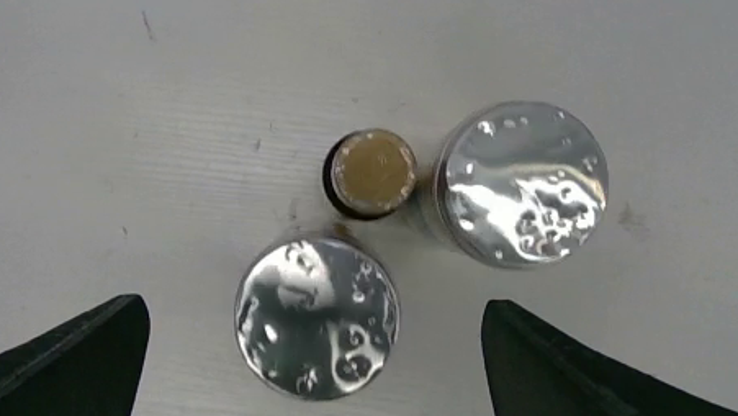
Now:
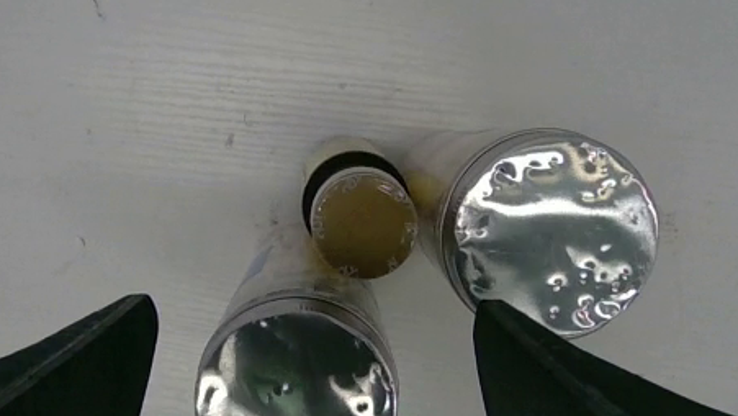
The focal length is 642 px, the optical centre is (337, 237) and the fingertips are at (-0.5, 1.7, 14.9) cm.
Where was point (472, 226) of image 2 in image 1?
[459, 173]
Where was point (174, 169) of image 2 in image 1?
[207, 169]
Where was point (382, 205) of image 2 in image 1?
[388, 154]
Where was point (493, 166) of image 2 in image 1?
[477, 126]
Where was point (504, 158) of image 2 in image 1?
[486, 120]
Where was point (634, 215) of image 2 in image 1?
[589, 167]
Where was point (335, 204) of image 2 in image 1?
[351, 156]
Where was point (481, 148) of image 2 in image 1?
[468, 115]
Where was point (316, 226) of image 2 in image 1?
[336, 179]
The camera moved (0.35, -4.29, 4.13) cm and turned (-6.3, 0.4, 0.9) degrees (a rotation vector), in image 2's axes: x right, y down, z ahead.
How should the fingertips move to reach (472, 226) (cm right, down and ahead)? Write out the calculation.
Match in image 1: (459, 173)
Lens distortion: small
Without the rotation = (459, 173) rotated by (6.3, -0.4, -0.9) degrees = (455, 99)
Shift in y = 99 - 226 = -127 px
Pixels from centre = 99 - 237 = -138 px
Depth = (focal length · move down - pixels from centre · move ahead) / shift = (642 · (-4.29) - (-138) · 4.13) / (-127) = (-2754.18 - (-569.94)) / (-127) = -2184.24 / (-127) = 17.2 cm
Right of the camera = (x - centre x) · depth / focal length = (472 - 337) · 17.2 / 642 = 3.6 cm
Down from the camera = (y - centre y) · depth / focal length = (226 - 237) · 17.2 / 642 = -0.3 cm
From the fingertips = (right, down, depth) - fingertips = (3.6, -0.3, 17.2) - (-0.5, 1.7, 14.9) = (4.1, -2.0, 2.3) cm
Is that point where the fingertips would close? no
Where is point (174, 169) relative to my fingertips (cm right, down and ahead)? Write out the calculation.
Match in image 1: (207, 169)
Lens distortion: small
Without the rotation = (207, 169) rotated by (6.3, -0.4, -0.9) degrees = (198, 98)
Shift in y = 98 - 169 = -71 px
Pixels from centre = 98 - 237 = -139 px
Depth = (focal length · move down - pixels from centre · move ahead) / shift = (642 · (-4.29) - (-139) · 4.13) / (-71) = (-2754.18 - (-574.07)) / (-71) = -2180.11 / (-71) = 30.7 cm
Right of the camera = (x - centre x) · depth / focal length = (174 - 337) · 30.7 / 642 = -7.8 cm
Down from the camera = (y - centre y) · depth / focal length = (169 - 237) · 30.7 / 642 = -3.3 cm
From the fingertips = (right, down, depth) - fingertips = (-7.8, -3.3, 30.7) - (-0.5, 1.7, 14.9) = (-7.3, -5.0, 15.8) cm
Is that point where the fingertips would close? no
